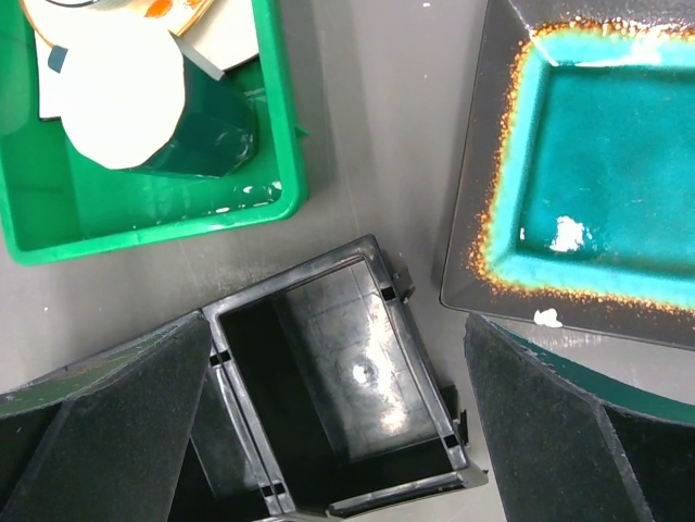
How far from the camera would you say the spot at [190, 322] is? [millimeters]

Around 130 millimeters.

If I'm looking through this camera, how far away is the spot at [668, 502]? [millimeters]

Around 60 millimeters.

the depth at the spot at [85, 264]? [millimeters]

About 387 millimeters from the camera.

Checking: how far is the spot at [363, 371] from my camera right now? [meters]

Somewhere near 0.326 meters.

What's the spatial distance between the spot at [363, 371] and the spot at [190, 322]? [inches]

About 8.5 inches.

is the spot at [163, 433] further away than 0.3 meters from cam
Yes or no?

no

